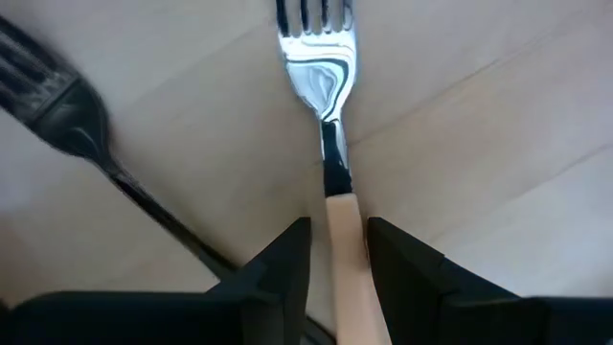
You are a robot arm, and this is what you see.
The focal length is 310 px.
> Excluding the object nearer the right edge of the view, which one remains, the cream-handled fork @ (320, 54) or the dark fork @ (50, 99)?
the dark fork
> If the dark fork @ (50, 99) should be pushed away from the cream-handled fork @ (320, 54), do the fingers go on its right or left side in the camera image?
right
